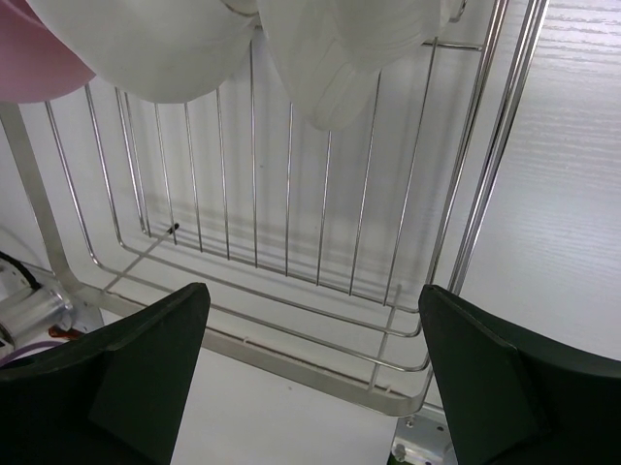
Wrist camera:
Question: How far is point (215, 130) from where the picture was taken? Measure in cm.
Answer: 32.2 centimetres

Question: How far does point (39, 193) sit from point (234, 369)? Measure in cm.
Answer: 28.2 centimetres

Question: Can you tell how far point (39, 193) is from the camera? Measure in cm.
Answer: 28.2 centimetres

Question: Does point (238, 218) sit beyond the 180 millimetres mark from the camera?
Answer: Yes

